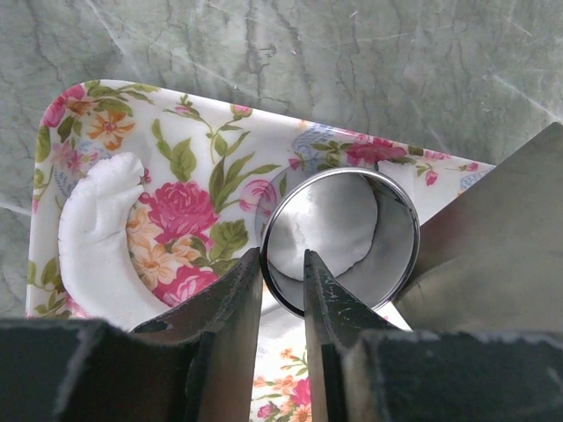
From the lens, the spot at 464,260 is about 0.137 meters away.
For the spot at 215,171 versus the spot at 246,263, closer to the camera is the spot at 246,263.
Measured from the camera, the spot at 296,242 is 0.162 meters away.
